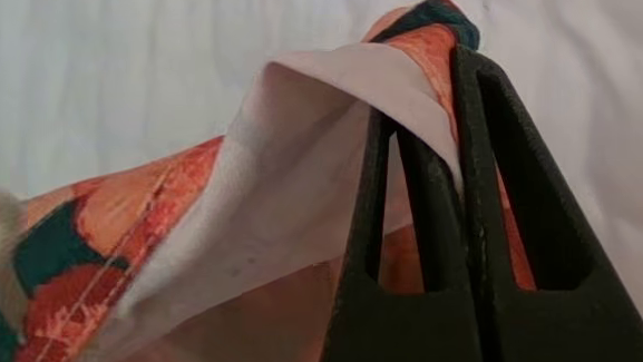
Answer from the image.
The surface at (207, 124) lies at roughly 41 cm from the camera.
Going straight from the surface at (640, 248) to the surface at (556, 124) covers 5 cm.
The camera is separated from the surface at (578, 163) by 23 cm.
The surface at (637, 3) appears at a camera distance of 22 cm.
